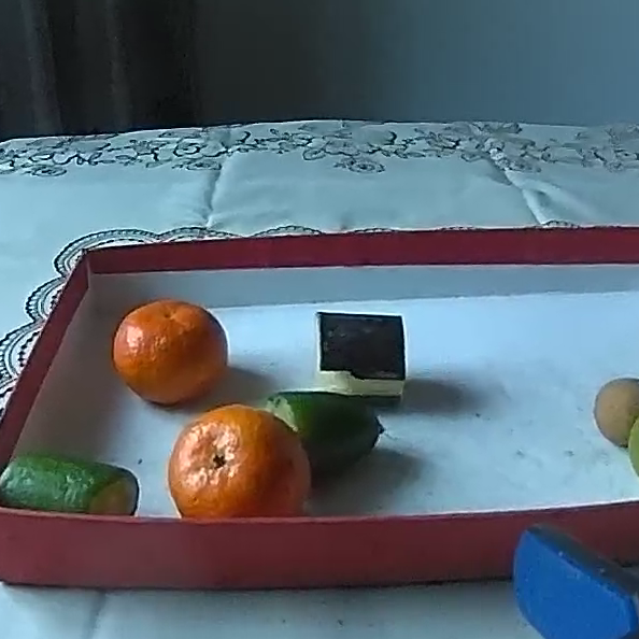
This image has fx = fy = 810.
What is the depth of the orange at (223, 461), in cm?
24.5
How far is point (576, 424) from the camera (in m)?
0.293
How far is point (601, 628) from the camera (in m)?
0.102
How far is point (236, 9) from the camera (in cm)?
126.6
